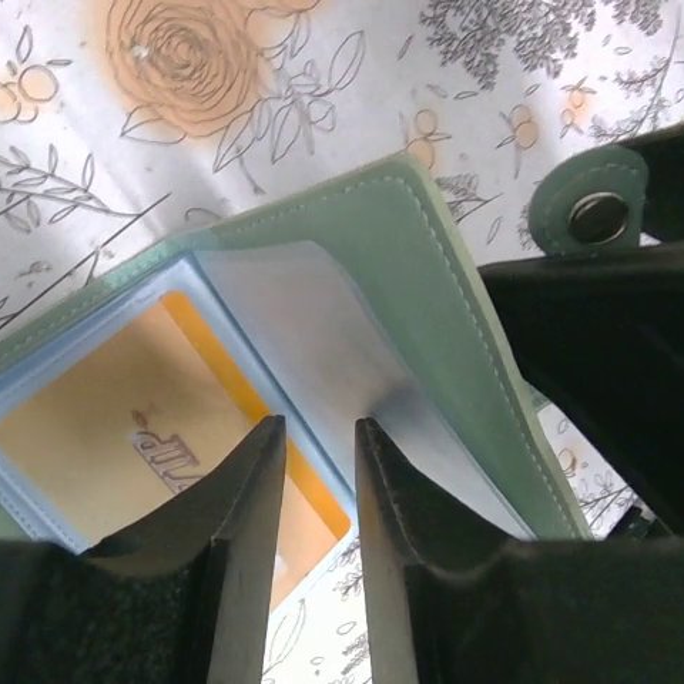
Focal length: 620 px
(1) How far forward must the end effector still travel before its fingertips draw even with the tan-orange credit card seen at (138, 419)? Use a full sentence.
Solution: Along where the gripper points, the separation between its tips and the tan-orange credit card seen at (138, 419) is 6 millimetres.
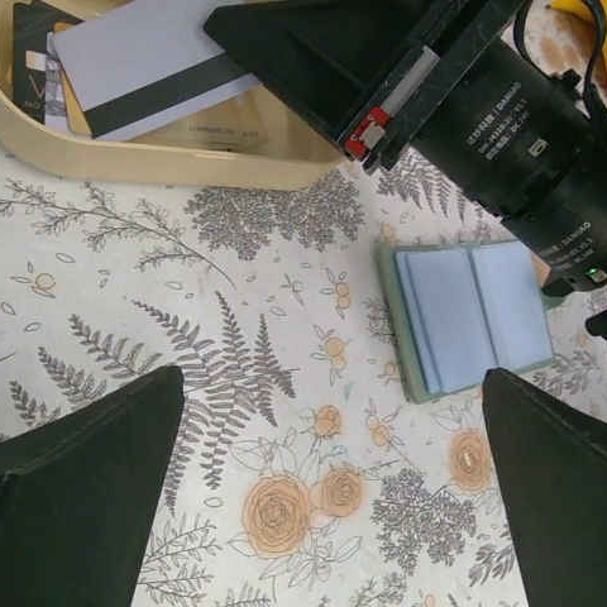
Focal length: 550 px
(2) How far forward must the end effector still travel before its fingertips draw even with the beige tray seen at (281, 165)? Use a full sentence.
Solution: Along where the gripper points, the separation between its tips and the beige tray seen at (281, 165) is 155 millimetres.
